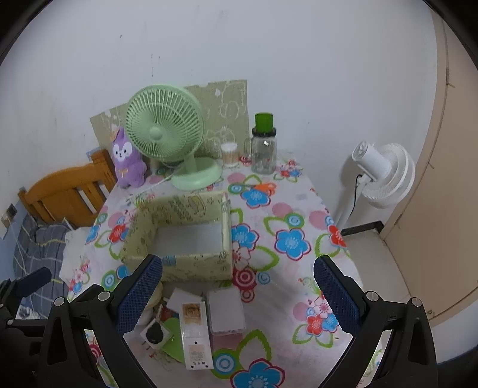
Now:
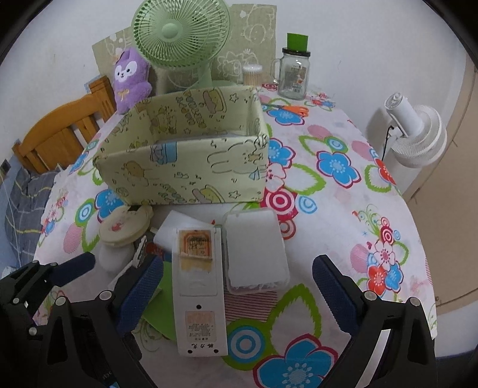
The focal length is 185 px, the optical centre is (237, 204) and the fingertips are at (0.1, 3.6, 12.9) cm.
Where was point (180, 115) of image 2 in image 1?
[173, 213]
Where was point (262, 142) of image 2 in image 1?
[224, 256]
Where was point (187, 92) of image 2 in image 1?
[176, 197]
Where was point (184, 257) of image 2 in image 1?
[186, 317]
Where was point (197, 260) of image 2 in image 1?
[193, 319]
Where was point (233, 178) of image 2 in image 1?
[211, 270]
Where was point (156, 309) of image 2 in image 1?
[171, 344]
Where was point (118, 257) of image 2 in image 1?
[144, 316]
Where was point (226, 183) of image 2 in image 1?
[207, 273]
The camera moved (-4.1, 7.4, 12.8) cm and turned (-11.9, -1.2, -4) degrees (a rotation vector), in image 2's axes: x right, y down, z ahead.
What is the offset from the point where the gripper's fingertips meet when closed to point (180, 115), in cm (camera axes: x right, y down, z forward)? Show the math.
Same point in image 1: (173, 213)
Lens distortion: too large to triangulate
Depth ≈ 27.2 cm
Right of the camera ≈ -9.6 cm
Down from the camera ≈ -14.8 cm
From the fingertips = (right, down, depth) - fingertips = (-9.6, -14.8, 27.2) - (0.1, 3.6, 12.9) = (-9.7, -18.4, 14.3) cm
Between the fingers? no
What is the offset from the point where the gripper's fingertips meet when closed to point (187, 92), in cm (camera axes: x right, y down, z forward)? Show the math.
Same point in image 1: (176, 197)
Lens distortion: too large to triangulate
Depth ≈ 24.2 cm
Right of the camera ≈ -7.9 cm
Down from the camera ≈ -17.6 cm
From the fingertips = (right, down, depth) - fingertips = (-7.9, -17.6, 24.2) - (0.1, 3.6, 12.9) = (-8.0, -21.2, 11.3) cm
Between the fingers? no
